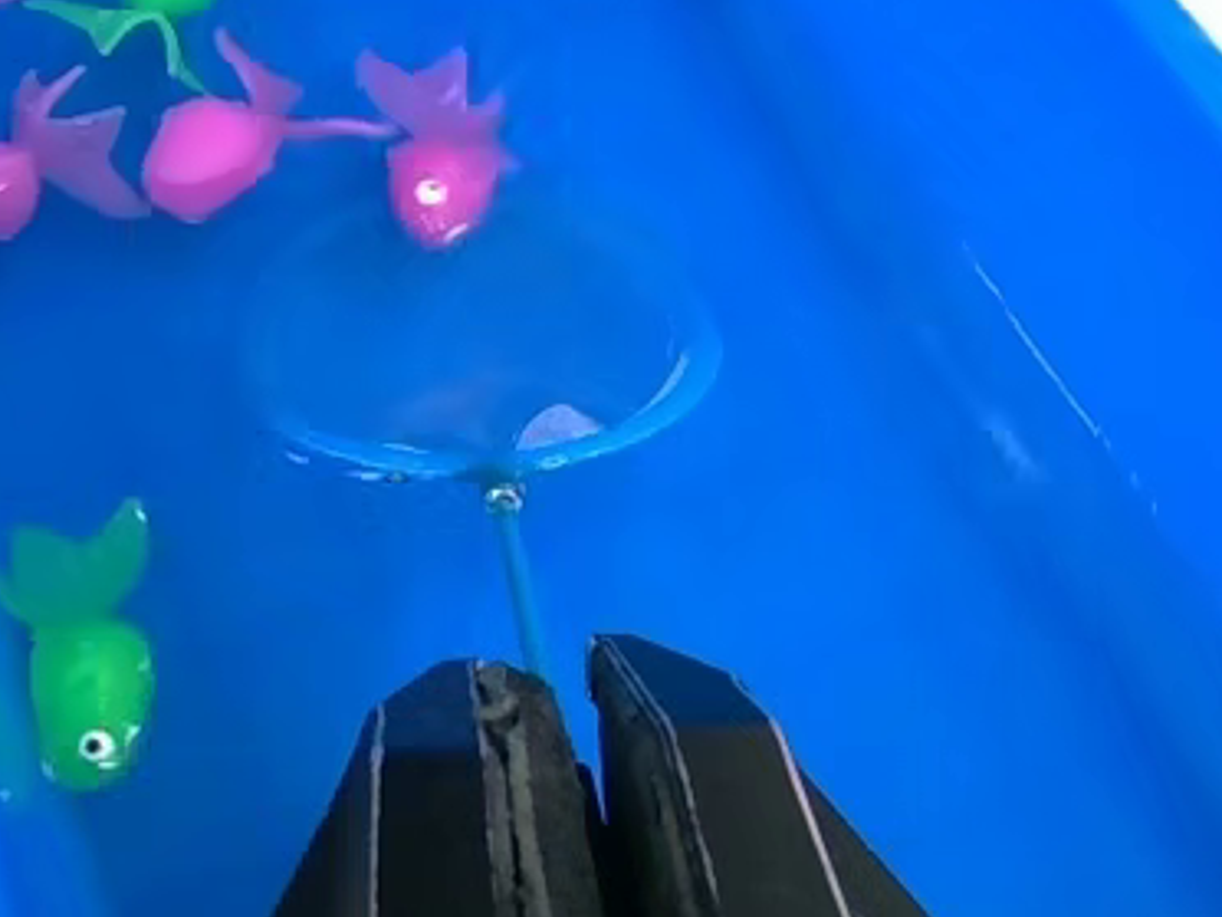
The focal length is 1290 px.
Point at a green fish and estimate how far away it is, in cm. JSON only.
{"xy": [90, 662], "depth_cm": 16.3}
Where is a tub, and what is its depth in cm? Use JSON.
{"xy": [1082, 491], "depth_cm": 20.3}
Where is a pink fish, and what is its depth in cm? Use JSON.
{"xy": [215, 146], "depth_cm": 19.9}
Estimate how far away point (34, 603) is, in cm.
17.1
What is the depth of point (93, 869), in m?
0.162
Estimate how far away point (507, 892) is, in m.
0.064
